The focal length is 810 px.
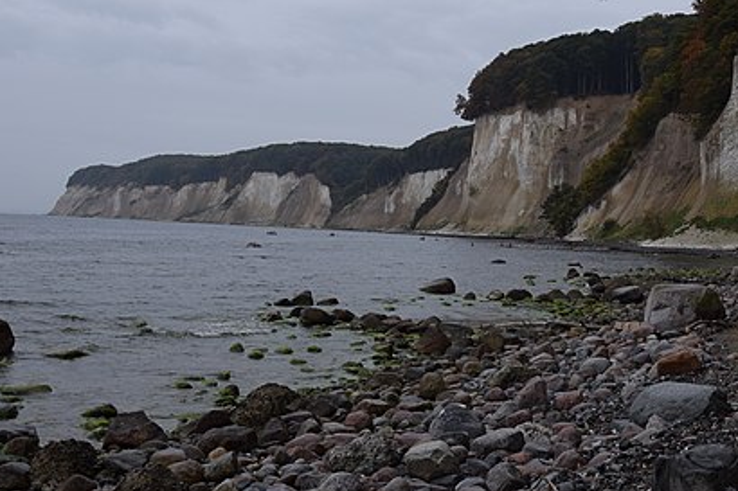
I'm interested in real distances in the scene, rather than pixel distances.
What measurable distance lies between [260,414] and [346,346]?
21.9 feet

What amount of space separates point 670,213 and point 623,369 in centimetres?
4501

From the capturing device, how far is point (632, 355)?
9.96m

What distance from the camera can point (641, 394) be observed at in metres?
7.02

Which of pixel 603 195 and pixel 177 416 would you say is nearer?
pixel 177 416

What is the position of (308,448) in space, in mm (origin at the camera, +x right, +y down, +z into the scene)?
(-591, 2092, 8861)

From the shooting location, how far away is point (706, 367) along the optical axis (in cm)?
803

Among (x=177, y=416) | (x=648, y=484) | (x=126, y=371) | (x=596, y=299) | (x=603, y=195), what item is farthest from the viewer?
(x=603, y=195)

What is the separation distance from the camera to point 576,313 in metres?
19.3

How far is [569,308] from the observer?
20477 mm

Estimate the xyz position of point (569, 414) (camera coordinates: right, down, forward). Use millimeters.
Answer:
(1962, 1628, 7895)

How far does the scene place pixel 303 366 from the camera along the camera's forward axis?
1489 cm

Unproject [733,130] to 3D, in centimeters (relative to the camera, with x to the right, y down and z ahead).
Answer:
(2079, -650, 4371)

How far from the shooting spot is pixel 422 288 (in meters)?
27.9

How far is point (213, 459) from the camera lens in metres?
8.89

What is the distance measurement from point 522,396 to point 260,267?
33180 mm

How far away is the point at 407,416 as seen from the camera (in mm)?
9800

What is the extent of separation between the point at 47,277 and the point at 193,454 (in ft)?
86.6

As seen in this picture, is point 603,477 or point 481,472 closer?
point 603,477

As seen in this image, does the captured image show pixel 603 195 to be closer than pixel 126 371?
No

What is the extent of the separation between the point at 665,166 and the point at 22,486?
175 ft

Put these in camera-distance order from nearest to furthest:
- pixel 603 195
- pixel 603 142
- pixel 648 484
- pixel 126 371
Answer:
pixel 648 484 < pixel 126 371 < pixel 603 195 < pixel 603 142

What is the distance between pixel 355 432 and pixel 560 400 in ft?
8.00
